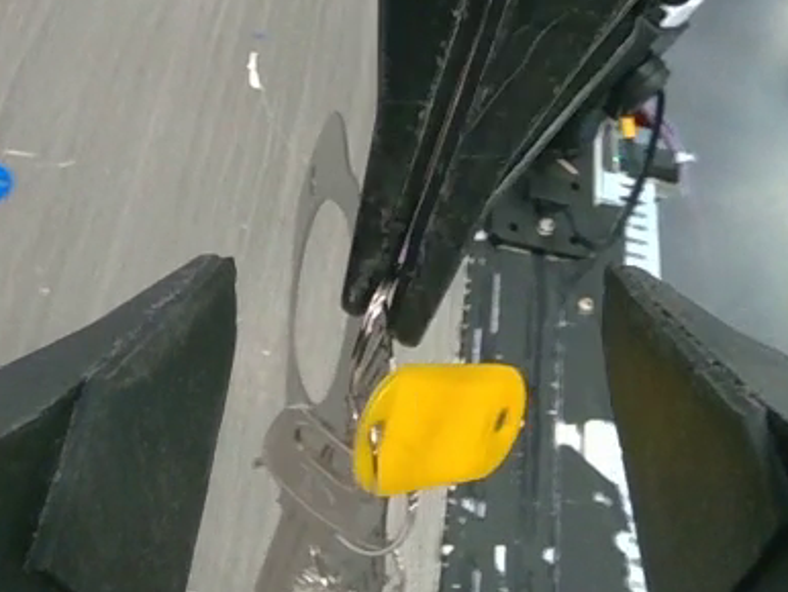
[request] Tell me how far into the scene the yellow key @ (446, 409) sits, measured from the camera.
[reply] I'd say 14.6 cm.
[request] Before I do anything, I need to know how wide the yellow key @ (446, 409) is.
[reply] It's about 2.0 cm across.
